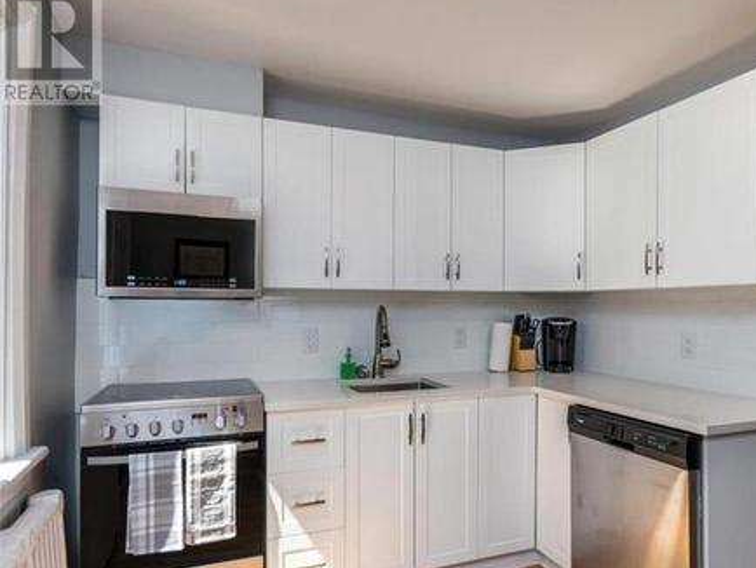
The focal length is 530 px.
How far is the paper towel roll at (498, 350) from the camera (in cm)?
318.6
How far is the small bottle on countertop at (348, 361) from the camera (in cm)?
286.7
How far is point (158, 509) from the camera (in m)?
2.027
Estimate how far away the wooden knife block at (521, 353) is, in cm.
321.1
